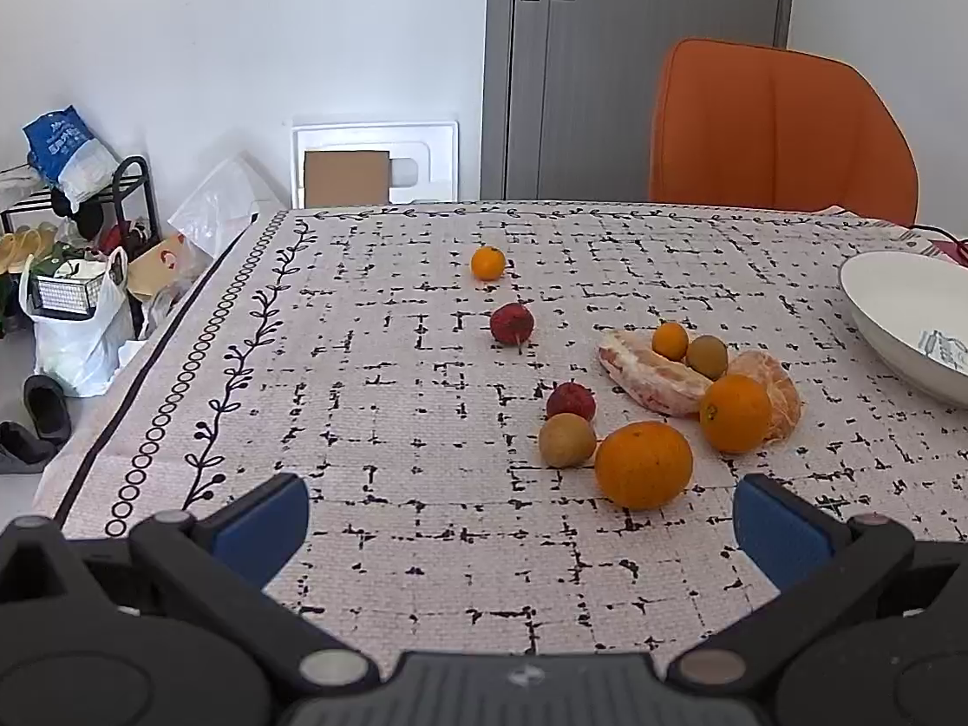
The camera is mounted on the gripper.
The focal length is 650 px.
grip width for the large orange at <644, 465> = 4.4cm
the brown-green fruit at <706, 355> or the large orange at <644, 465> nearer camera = the large orange
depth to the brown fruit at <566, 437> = 29.9cm
